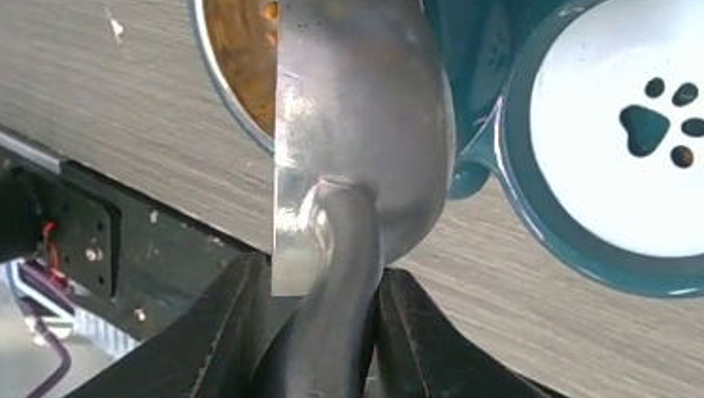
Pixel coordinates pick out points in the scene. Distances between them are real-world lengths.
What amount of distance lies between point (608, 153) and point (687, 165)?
0.089ft

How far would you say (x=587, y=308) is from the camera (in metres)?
0.337

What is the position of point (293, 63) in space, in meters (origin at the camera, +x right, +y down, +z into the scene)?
(-0.012, -0.027, 0.164)

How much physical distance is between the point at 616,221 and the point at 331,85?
16.6cm

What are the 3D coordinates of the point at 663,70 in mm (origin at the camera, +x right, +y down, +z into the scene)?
(105, -43, 276)

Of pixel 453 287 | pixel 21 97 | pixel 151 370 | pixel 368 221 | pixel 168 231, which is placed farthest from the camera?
pixel 21 97

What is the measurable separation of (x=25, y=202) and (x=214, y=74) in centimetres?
27.6

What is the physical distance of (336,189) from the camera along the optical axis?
162 millimetres

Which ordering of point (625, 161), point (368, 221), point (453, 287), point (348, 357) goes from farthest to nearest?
1. point (453, 287)
2. point (625, 161)
3. point (368, 221)
4. point (348, 357)

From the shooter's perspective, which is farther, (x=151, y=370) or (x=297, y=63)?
(x=297, y=63)

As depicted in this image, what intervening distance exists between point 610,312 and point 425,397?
26.4 cm

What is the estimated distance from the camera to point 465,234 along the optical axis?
0.367 metres

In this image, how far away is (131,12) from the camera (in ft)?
1.574

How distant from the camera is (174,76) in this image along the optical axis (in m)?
0.469

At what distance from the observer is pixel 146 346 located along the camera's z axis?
0.334ft

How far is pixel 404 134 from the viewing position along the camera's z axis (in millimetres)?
170

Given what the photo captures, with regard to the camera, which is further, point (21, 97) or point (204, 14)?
point (21, 97)

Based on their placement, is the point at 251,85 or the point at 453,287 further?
the point at 453,287

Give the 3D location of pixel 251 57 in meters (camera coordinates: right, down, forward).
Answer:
(-0.044, -0.062, 0.354)

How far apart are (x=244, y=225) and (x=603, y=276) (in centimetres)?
22.7

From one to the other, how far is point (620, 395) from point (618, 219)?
86 millimetres

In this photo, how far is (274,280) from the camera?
0.146m

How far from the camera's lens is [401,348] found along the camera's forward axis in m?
0.104
